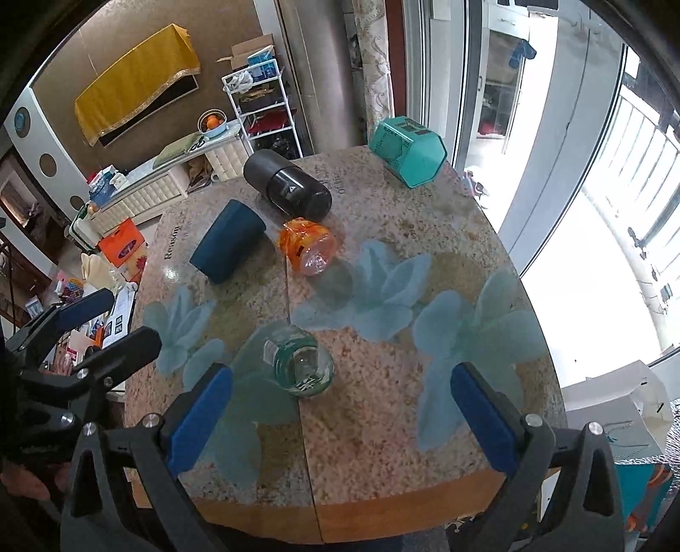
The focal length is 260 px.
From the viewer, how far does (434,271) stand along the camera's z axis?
1.087 feet

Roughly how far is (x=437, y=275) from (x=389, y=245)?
79mm

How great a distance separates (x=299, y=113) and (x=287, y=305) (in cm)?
157.9

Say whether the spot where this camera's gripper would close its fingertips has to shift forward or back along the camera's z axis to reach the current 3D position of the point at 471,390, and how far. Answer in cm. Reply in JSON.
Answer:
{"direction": "back", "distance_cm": 4.2}

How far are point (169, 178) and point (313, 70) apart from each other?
3.976 ft

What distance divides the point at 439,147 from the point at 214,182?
172.9 cm

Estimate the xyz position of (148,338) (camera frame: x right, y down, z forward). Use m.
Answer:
(-0.095, 0.024, 0.100)

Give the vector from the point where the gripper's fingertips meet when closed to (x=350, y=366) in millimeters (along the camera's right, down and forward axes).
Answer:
(7, 51, 159)

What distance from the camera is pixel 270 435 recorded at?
0.259m

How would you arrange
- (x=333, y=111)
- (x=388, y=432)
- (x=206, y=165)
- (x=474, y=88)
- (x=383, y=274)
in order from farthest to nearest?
(x=206, y=165)
(x=333, y=111)
(x=474, y=88)
(x=383, y=274)
(x=388, y=432)

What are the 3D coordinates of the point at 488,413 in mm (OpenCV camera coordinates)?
(51, 44, 74)

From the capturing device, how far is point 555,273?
2.027 ft

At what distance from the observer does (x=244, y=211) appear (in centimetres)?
34.1

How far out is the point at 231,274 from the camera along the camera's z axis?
14.75 inches

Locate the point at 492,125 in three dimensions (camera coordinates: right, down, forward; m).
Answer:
(1.043, -1.144, 1.337)

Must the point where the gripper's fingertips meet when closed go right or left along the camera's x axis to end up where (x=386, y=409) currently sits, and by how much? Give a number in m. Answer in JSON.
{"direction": "right", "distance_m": 0.046}

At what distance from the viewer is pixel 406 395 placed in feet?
0.865

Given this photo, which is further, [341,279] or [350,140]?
[350,140]

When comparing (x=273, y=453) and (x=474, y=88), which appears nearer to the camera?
(x=273, y=453)

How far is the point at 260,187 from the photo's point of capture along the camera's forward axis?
0.390 metres

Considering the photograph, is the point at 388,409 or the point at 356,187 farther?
the point at 356,187

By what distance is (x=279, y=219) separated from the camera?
16.36 inches

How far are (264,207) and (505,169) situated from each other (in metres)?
1.790

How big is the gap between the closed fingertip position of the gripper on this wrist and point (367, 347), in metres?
0.172

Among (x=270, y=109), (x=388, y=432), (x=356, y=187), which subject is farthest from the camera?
(x=270, y=109)

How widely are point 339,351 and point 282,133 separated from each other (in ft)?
5.477

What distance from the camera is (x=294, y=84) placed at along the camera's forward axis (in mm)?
1180
